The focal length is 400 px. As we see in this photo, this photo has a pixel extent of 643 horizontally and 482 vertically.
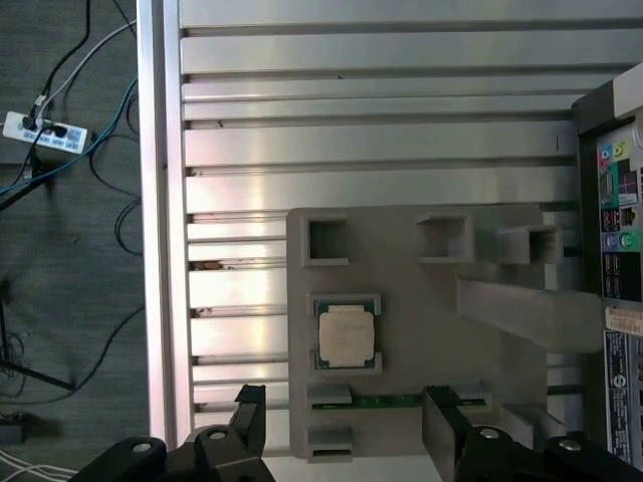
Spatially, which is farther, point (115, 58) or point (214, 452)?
point (115, 58)

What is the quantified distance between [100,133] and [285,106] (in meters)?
1.040

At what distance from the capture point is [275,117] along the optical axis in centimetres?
33.7

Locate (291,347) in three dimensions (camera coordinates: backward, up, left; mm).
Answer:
(-326, -84, 24)

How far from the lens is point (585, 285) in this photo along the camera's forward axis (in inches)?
12.77

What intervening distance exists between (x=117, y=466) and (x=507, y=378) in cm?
32.4

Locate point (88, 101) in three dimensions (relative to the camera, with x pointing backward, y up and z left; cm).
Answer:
(-114.9, 42.1, 68.0)

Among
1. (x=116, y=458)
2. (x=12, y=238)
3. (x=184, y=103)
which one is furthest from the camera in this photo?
(x=12, y=238)

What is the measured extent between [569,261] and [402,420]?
0.198m

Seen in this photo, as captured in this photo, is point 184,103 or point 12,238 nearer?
point 184,103

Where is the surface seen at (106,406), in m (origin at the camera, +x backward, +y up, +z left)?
(-1.146, -0.467, 0.625)

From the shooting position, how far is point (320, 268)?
1.078 ft

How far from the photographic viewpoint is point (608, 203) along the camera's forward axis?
0.310 m

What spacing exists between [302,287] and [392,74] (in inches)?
7.82

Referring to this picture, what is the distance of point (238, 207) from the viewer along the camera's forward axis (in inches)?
13.14

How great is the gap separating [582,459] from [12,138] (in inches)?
56.40

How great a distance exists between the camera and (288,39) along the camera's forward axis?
0.337 metres

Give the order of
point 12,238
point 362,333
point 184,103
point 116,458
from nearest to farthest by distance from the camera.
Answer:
point 116,458, point 362,333, point 184,103, point 12,238

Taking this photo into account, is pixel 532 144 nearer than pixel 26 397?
Yes

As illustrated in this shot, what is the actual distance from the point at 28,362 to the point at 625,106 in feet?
4.714

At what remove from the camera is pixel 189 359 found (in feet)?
1.086

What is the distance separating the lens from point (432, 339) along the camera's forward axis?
13.03 inches

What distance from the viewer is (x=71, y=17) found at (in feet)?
3.786
